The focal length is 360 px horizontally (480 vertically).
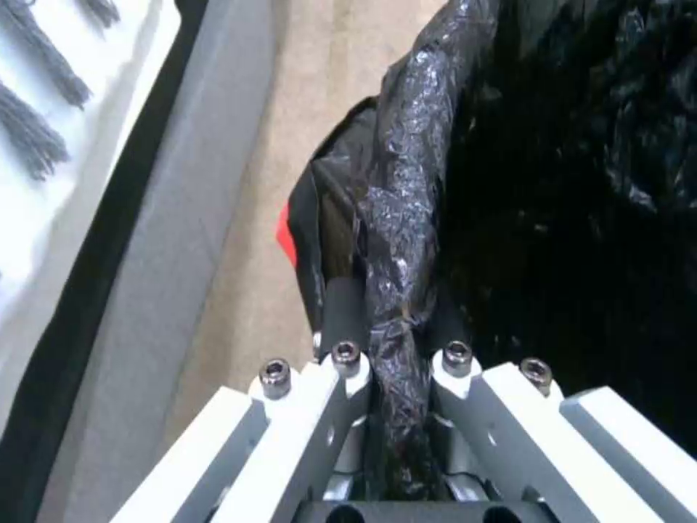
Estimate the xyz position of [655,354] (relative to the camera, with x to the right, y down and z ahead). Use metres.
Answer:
(0.172, 0.037, 0.198)

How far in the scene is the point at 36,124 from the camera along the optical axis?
8.65 inches

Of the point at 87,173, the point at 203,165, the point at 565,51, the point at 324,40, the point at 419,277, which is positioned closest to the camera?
the point at 419,277

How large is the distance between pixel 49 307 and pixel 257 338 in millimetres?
302

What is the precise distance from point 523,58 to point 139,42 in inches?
11.92

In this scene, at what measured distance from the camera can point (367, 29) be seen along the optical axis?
2.683 ft

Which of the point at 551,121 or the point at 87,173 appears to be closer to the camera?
the point at 551,121

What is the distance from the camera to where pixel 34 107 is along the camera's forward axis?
218 millimetres

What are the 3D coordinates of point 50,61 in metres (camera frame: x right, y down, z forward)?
(-0.192, -0.098, 0.225)

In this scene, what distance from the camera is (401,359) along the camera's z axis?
9.2 cm

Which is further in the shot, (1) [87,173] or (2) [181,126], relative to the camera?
(2) [181,126]

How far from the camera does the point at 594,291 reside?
21.5 cm

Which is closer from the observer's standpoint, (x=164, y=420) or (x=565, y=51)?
(x=565, y=51)

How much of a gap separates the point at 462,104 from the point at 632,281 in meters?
0.14

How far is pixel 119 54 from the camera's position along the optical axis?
10.99 inches

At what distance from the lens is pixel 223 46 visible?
56.0cm

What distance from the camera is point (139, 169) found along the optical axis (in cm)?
37.7

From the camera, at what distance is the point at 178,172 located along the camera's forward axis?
1.486ft

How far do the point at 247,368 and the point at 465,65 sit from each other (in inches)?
18.05

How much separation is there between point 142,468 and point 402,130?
472mm

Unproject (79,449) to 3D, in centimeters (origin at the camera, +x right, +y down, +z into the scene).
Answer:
(-25.5, 12.9, 33.1)

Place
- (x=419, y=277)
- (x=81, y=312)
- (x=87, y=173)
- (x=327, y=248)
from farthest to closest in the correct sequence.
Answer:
(x=81, y=312) → (x=87, y=173) → (x=327, y=248) → (x=419, y=277)

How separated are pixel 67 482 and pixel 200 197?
11.53 inches
